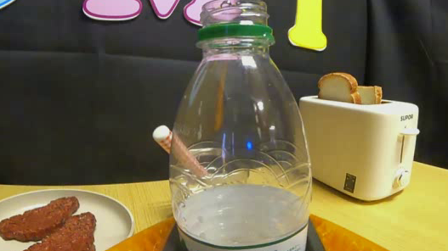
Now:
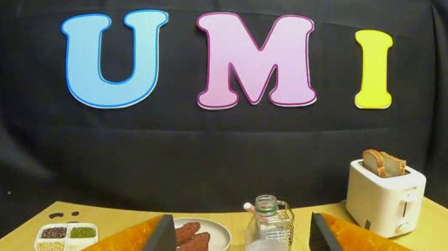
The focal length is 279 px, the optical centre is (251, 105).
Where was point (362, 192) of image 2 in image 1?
[332, 135]
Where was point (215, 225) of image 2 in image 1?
[104, 200]
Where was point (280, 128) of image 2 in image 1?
[195, 56]
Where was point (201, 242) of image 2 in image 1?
[79, 232]
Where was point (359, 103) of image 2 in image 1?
[292, 38]
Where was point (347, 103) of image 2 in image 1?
[279, 36]
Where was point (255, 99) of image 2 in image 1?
[164, 12]
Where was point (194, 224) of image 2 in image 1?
[68, 200]
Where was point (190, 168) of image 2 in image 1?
[64, 113]
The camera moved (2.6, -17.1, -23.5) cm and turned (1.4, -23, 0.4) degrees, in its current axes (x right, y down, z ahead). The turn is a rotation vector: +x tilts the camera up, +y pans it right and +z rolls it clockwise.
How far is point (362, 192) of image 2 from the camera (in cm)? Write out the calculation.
Same point in image 1: (332, 135)
Lens distortion: too large to triangulate
Depth ≈ 58.4 cm
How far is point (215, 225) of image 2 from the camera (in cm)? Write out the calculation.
Same point in image 1: (104, 200)
Lens distortion: too large to triangulate
Depth ≈ 58.4 cm
